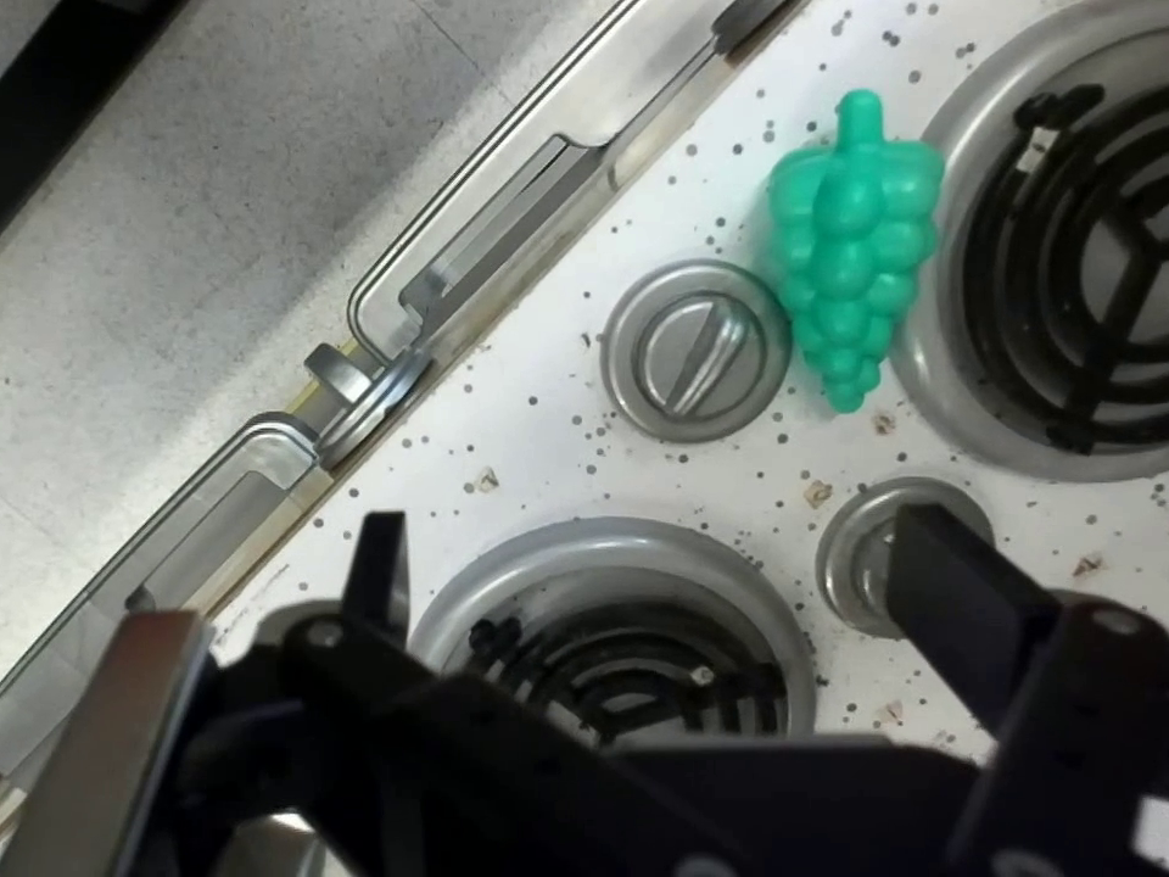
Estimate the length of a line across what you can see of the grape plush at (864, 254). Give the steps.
Actual span ≈ 3.8 cm
Edge pixels: (770, 217), (917, 276)
Span in the image = sqrt((917 - 770)^2 + (276 - 217)^2) = 158 px
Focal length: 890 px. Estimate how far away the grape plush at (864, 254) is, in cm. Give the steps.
Depth = focal length * actual span / span in the image = 890 * 3.8 / 158 = 21.4 cm
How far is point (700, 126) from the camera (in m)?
0.241
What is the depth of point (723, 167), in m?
0.243
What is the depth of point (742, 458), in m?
0.267
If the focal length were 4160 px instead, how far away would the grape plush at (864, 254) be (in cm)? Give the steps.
Depth = focal length * actual span / span in the image = 4160 * 3.8 / 158 = 100.1 cm
